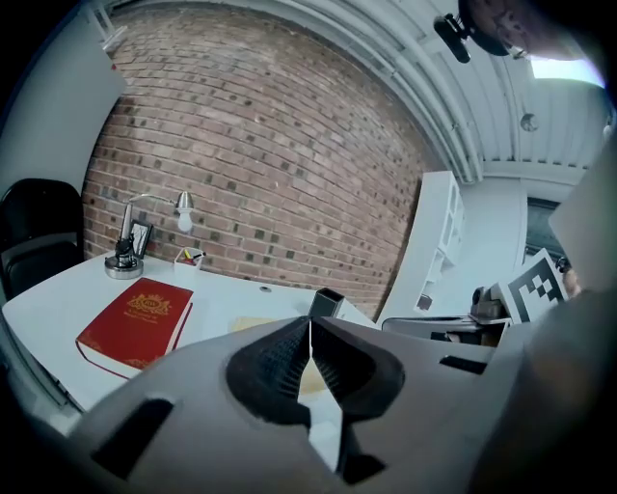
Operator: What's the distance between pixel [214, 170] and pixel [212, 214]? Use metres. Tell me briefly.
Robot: ~0.191m
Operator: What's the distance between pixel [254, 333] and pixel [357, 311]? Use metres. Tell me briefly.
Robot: ~0.739m
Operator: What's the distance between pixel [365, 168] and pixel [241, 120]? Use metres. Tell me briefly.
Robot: ~0.742m
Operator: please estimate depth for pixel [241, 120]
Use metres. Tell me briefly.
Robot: It's about 0.499m away.
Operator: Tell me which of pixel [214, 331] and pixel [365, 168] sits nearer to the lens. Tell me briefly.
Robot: Pixel [214, 331], I think.
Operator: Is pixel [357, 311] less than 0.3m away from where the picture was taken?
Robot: no
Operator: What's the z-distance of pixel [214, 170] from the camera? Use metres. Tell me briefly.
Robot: Somewhere near 0.512m.
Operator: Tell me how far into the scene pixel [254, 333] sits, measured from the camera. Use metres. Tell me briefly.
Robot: About 0.076m from the camera.
